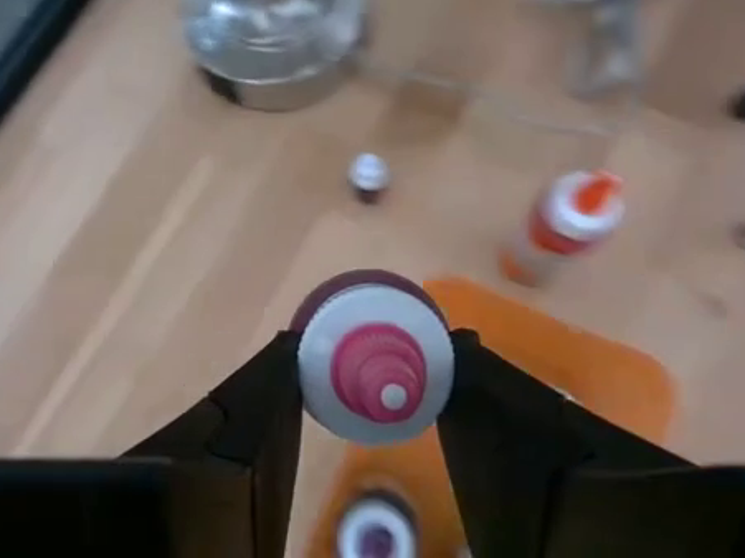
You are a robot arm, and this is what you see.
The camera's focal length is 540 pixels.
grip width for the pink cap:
15 millimeters
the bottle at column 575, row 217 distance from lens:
236 millimeters
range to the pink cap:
86 millimeters
